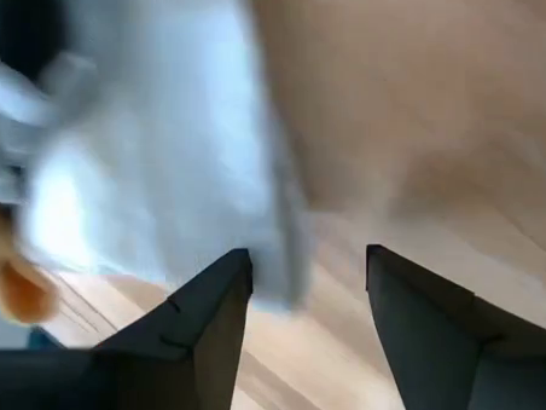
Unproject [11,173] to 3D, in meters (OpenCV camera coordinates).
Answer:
(-0.087, -0.010, 0.129)

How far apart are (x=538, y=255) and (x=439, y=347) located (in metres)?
0.05

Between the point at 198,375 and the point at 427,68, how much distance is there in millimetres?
80

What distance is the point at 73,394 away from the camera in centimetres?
3.6

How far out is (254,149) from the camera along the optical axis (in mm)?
106

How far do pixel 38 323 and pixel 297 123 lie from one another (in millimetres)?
161

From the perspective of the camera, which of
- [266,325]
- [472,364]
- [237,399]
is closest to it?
[472,364]

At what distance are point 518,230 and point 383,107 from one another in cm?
4.7

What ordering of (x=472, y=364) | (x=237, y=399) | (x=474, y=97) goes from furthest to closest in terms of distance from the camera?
(x=237, y=399), (x=474, y=97), (x=472, y=364)

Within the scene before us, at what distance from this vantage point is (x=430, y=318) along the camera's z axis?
7.1 centimetres

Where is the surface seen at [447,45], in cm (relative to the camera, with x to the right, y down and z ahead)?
(3.8, -3.5, 8.5)

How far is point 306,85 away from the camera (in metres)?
0.11

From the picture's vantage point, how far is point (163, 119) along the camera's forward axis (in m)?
0.11

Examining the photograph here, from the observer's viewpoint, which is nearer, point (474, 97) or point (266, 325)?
point (474, 97)

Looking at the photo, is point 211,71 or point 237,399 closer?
point 211,71

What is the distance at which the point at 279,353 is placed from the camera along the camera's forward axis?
0.19m

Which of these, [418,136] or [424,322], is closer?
[424,322]

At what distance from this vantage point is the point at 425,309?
0.07 metres

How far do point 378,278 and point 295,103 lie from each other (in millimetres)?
53

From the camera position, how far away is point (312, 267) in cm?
14.5

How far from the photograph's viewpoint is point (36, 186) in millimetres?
126

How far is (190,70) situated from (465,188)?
77mm

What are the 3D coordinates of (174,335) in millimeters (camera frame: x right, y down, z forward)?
(-15, 20, 61)
